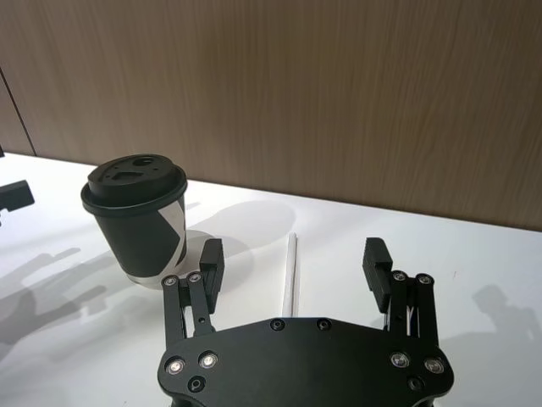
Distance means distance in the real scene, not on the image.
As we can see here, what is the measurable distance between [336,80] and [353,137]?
0.223 feet

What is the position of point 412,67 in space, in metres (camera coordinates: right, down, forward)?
(0.144, -0.139, 0.339)

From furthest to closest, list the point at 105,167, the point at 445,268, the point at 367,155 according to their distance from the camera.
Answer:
the point at 367,155, the point at 445,268, the point at 105,167

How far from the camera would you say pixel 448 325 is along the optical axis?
0.287 m

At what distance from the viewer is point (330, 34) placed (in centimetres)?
34.8

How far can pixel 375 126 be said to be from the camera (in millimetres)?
379

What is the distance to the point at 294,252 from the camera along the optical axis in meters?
0.362

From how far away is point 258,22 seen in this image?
36.4 centimetres

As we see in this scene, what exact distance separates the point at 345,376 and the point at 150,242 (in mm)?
231

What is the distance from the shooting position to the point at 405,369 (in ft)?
0.336

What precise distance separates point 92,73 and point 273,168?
0.951 ft

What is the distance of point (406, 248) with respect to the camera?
1.216 feet

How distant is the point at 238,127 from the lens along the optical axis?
0.435 metres

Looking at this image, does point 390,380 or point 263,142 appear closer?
point 390,380

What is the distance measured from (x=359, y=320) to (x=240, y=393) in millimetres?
216

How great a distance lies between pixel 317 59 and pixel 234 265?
240 millimetres

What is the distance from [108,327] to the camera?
0.916 ft

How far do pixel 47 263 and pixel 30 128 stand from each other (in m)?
0.341

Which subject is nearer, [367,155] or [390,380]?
[390,380]

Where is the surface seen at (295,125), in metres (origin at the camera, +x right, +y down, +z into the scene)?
(0.028, -0.094, 0.409)

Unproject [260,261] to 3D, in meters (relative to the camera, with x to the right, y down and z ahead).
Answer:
(-0.013, 0.062, 0.351)

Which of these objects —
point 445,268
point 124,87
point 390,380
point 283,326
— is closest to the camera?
point 390,380

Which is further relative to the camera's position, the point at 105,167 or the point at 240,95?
the point at 240,95
